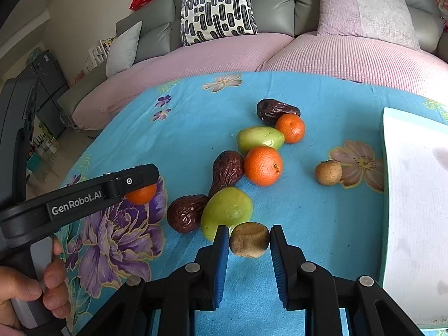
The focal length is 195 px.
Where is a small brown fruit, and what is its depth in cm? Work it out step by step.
Pixel: (250, 239)
Opposite edges: (246, 258), (252, 222)
Apparent size = √((252 − 246)² + (258 − 222)²) = 36 px
True size ≈ 2.3 cm
Distance = focal length × true size / apparent size = 195 × 2.3 / 36 = 12.5 cm
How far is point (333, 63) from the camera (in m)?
0.36
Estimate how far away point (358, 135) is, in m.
0.21
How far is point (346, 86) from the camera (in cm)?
27.9
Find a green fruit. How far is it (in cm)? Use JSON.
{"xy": [227, 210], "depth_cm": 15.3}
